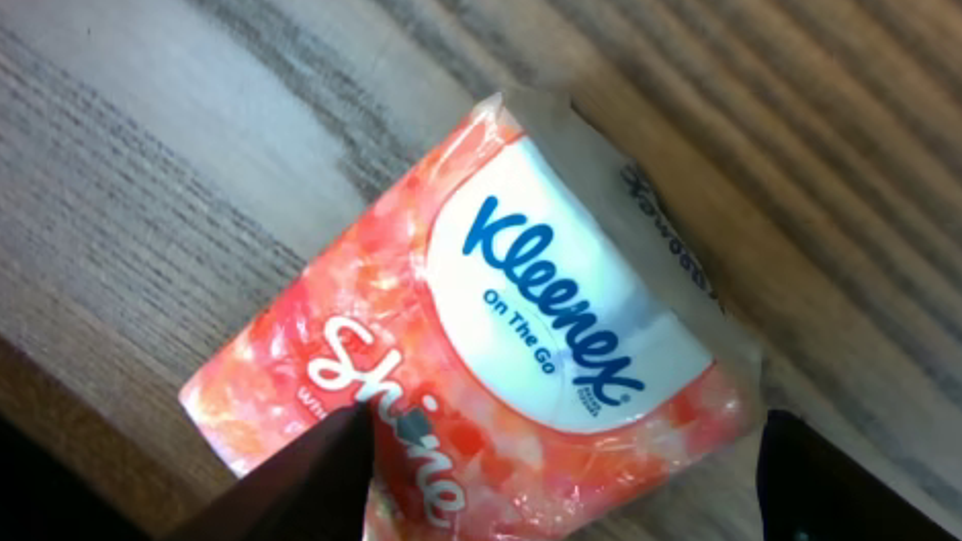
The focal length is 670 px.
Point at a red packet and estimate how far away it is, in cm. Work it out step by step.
Pixel: (504, 312)
Opposite edges: (348, 228), (613, 507)
Apparent size = sqrt((613 - 348)^2 + (507 - 228)^2) = 385 px
True size ≈ 5.2 cm
Distance from the camera = focal length * true size / apparent size = 670 * 5.2 / 385 = 9.0 cm
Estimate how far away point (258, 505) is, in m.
0.065
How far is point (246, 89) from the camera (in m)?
0.116
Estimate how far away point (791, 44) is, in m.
0.096
